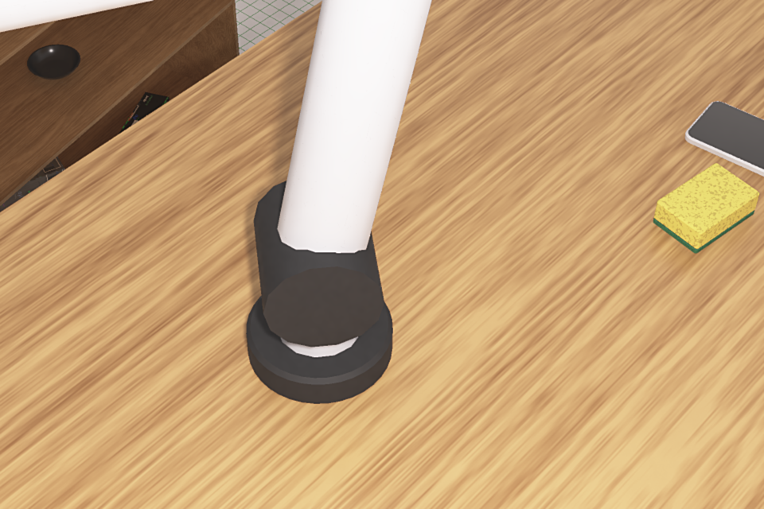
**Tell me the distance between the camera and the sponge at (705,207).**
about 1.36 m

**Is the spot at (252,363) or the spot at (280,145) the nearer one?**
the spot at (252,363)

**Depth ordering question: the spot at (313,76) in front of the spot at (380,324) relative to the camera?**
yes

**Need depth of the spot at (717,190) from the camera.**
about 1.37 m

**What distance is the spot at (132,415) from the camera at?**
about 1.22 m

